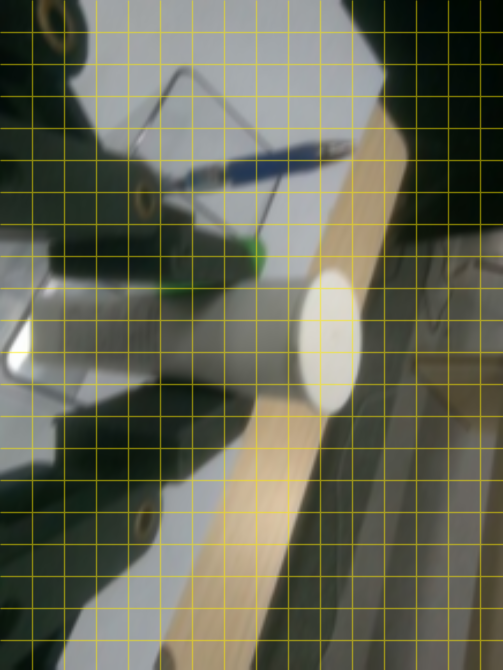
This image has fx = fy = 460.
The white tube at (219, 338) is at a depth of seventy-six millimetres.
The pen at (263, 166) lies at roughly one hundred eighty-eight millimetres from the camera.
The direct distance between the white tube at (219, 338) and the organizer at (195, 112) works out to one hundred forty-one millimetres.
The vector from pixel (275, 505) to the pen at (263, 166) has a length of two hundred sixty-two millimetres.
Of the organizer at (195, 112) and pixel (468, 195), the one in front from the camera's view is the organizer at (195, 112).
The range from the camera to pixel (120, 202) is fifty-nine millimetres.
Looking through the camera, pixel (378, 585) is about one thousand five hundred fifty-three millimetres away.
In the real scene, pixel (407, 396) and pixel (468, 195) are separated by seven hundred seventy-nine millimetres, point to point.
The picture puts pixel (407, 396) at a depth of one thousand seven hundred seventeen millimetres.
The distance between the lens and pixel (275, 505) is three hundred fifty-seven millimetres.
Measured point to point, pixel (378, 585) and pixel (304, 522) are four hundred forty-one millimetres apart.
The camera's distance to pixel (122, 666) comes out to two hundred fifty millimetres.
